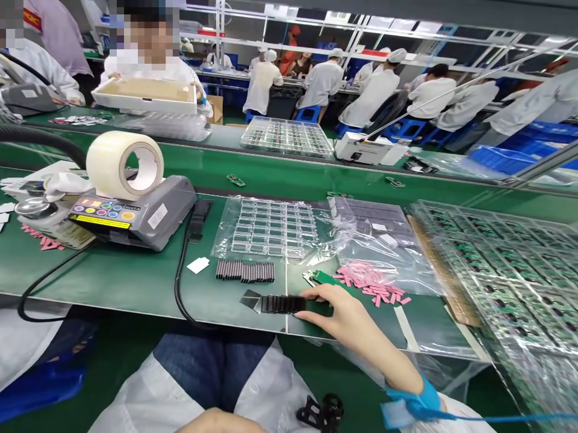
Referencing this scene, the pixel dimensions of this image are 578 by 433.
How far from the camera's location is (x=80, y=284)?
0.231 metres

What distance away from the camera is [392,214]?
0.541 m

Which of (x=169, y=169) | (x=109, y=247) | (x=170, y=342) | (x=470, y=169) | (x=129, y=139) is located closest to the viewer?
(x=129, y=139)

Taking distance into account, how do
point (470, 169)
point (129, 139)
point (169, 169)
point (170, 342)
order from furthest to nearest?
point (470, 169)
point (169, 169)
point (170, 342)
point (129, 139)

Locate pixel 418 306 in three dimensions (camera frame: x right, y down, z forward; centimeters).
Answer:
(21.2, 20.6, 39.1)

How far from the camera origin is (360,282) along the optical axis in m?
0.388

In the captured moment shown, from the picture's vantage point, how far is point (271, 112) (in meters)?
2.926

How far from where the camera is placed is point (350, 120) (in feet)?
10.413

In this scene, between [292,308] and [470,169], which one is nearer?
[292,308]

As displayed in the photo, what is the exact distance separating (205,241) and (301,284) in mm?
207

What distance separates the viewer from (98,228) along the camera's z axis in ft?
0.735

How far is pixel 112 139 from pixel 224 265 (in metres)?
0.283

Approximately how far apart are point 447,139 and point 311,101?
9.060 ft

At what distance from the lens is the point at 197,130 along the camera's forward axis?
2.305 feet

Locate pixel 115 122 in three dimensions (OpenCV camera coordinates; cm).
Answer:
(-72.5, -53.3, 64.6)

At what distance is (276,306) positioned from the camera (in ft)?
1.009

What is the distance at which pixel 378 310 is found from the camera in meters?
0.363

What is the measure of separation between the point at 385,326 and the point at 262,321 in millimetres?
200

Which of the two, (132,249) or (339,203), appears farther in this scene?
(339,203)

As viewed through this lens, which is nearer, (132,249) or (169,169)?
(132,249)

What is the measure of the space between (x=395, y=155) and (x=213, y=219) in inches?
30.81

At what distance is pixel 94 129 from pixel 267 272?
38.68 inches

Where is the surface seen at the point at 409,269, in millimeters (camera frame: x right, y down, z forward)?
(220, 135, 431)
